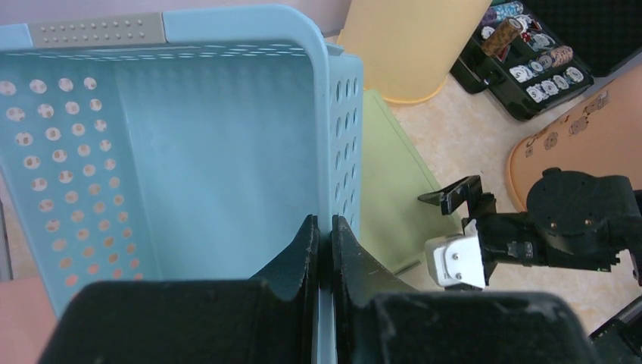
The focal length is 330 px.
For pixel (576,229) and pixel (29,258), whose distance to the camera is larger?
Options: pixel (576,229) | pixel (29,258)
pixel (29,258)
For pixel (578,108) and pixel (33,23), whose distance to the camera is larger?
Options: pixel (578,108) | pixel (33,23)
pixel (578,108)
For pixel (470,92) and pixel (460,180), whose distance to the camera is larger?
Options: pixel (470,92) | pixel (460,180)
pixel (470,92)
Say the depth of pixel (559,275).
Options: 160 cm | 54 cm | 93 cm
54 cm
